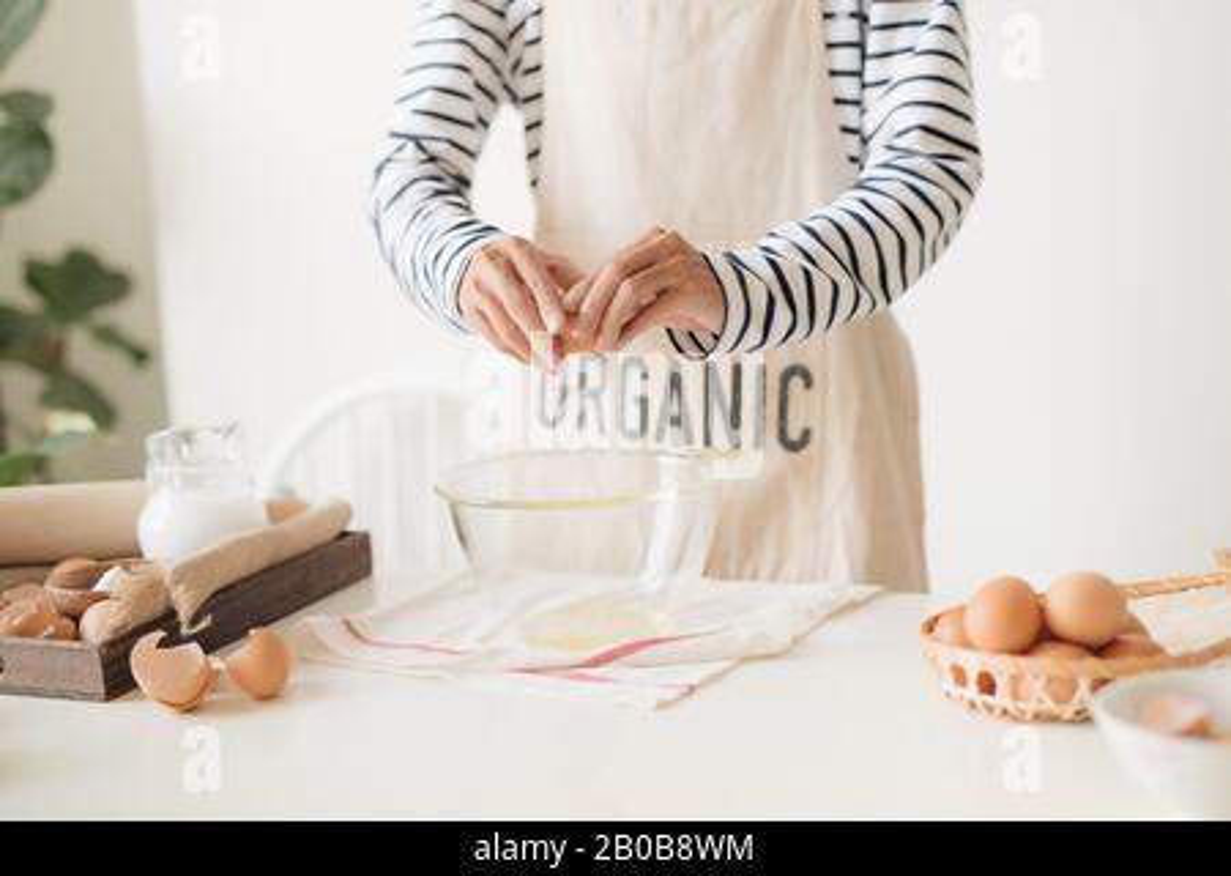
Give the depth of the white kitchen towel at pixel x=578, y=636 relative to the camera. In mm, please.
It's 1653 millimetres away.

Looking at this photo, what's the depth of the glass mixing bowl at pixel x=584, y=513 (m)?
That's 1.581 metres.

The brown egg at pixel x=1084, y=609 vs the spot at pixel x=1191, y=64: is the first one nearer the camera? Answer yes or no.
Yes

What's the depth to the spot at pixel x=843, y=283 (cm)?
172.5 centimetres or so.

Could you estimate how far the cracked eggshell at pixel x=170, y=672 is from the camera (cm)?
About 153.5 centimetres.

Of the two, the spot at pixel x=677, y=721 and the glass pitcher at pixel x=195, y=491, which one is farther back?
I think the glass pitcher at pixel x=195, y=491.

